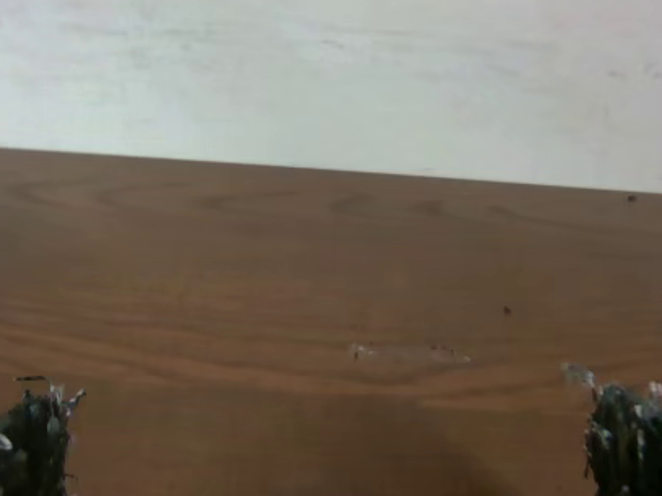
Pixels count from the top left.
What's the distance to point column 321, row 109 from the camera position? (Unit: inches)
23.0
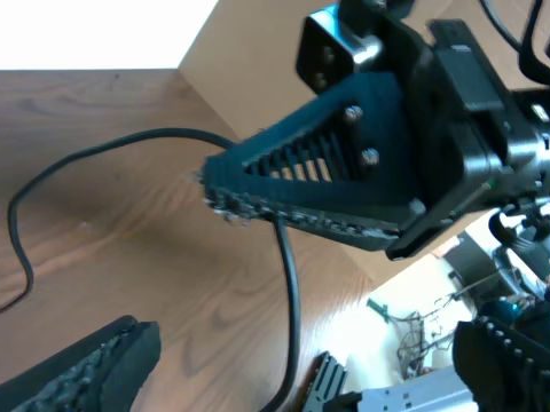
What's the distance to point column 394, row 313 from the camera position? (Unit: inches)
110.1
